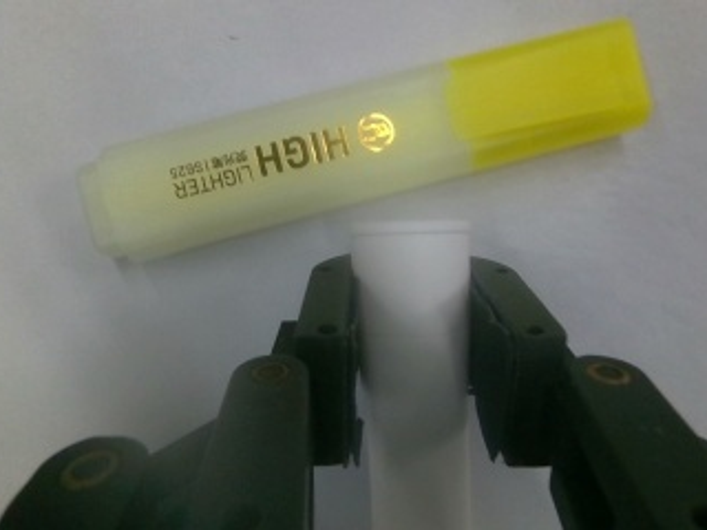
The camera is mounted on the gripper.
Prompt: How far away does the spot at x=573, y=184 sit from the point where this was shot?
Response: The depth is 11.0 cm.

Prompt: How far does the spot at x=237, y=199 lie from the point of view of this shot?
Response: I'd estimate 9.8 cm.

Prompt: How far does the spot at x=434, y=338 lie from the point of view of this shot?
Response: Around 8.6 cm.

Prompt: 8 cm: is the spot at x=224, y=157 farther than that from the camera? True or false?
Response: True.

Prompt: please estimate depth for the spot at x=140, y=138
Response: I'd say 11.3 cm.

Prompt: What is the distance between the camera and the spot at x=694, y=345?
Response: It's about 11.0 cm away.

Prompt: For this image, is the spot at x=7, y=62 less than 6 cm away from the camera? True or false?
Response: False.

